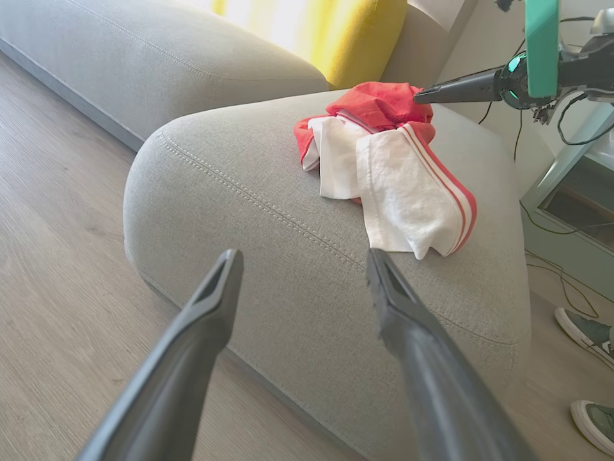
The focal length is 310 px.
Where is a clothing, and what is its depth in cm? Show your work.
Location: (364, 141)
Edge pixels: (341, 96), (437, 251)
Size in pixels = √((437 − 341)² + (251 − 96)²) = 182 px
True size ≈ 21.0 cm
Distance from the camera = focal length × true size / size in pixels = 310 × 21.0 / 182 = 35.8 cm
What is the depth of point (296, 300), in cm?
33.4
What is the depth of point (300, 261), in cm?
32.6
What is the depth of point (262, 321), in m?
0.364
